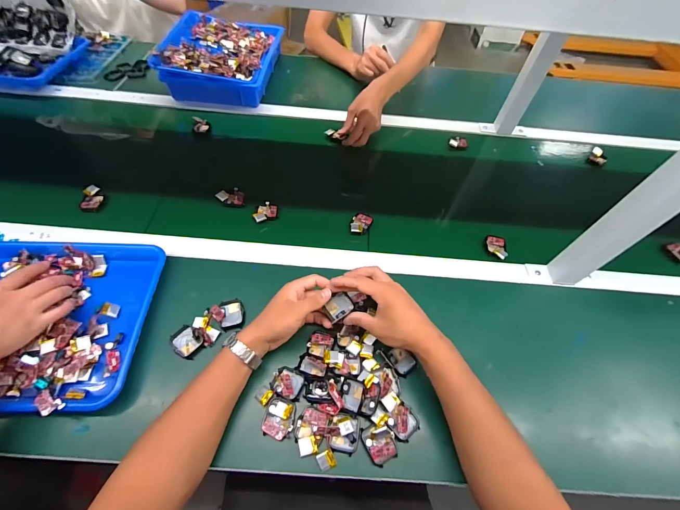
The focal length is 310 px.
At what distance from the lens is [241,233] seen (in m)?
0.603

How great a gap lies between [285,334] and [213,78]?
2.117 ft

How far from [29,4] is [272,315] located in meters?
1.042

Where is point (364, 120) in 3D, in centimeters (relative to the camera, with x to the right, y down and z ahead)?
(5.4, -29.6, 68.9)

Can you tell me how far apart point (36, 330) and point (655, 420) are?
0.852 meters

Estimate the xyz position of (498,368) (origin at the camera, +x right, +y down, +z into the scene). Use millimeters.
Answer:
(239, 172, 472)

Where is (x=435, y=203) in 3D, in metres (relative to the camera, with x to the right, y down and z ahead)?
(0.400, -0.216, 1.303)

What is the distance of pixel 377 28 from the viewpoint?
0.966 m

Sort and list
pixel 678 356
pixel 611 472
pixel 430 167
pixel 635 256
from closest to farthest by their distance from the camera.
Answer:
pixel 611 472, pixel 678 356, pixel 635 256, pixel 430 167

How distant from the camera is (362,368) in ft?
1.476

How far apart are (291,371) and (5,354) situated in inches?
13.90

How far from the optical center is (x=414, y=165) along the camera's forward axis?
1308 mm

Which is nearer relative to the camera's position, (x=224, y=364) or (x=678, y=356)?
(x=224, y=364)

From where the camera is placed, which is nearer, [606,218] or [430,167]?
[606,218]

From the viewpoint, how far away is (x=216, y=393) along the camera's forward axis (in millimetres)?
375

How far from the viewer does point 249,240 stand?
0.603 meters

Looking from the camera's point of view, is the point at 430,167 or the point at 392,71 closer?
the point at 392,71

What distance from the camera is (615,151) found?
723 mm

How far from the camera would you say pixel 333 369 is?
1.461 feet

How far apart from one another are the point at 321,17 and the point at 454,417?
107.5 centimetres

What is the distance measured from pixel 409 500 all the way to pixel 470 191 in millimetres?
737

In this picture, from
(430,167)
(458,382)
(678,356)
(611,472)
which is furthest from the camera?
(430,167)

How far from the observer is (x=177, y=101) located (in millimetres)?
776
